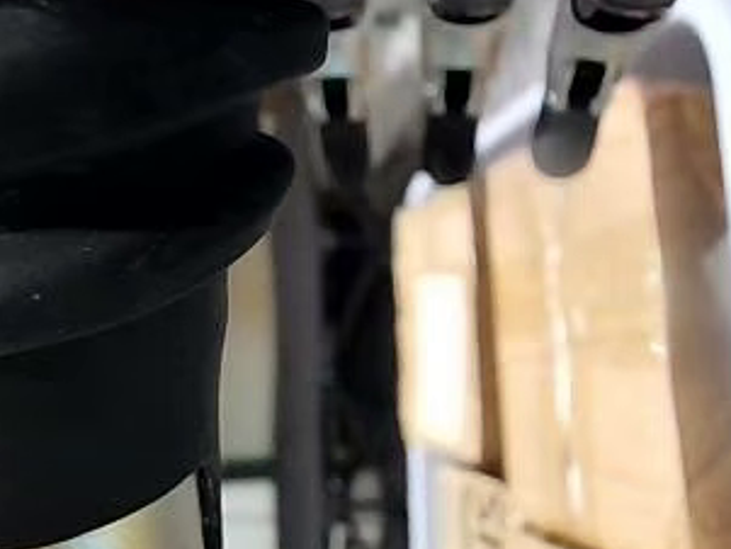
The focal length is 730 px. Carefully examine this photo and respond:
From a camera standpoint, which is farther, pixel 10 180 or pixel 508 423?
pixel 508 423

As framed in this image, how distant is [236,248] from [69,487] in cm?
2.6

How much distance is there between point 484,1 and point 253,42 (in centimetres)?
5.9

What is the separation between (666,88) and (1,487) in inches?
12.70

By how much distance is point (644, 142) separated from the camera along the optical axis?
32.1cm

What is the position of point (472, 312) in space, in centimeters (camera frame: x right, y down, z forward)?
(6.6, 2.3, 45.2)

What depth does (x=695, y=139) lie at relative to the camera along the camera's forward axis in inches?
12.64

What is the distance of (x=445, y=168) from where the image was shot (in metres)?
0.156

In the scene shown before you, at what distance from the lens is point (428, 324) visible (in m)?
0.521

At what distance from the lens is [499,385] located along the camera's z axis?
443 mm

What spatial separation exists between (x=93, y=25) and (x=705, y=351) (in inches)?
12.08

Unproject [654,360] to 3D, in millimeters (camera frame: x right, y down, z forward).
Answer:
(121, 36, 311)

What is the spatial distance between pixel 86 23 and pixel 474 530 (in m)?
0.440

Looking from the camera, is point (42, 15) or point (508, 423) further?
point (508, 423)

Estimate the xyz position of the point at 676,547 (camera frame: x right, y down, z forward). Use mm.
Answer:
(124, 109, 298)

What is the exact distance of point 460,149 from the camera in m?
0.151

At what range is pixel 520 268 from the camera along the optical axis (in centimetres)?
39.1

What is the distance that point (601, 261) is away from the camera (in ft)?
1.105

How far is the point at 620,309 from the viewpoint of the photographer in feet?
1.068

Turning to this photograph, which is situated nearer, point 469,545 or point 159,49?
point 159,49
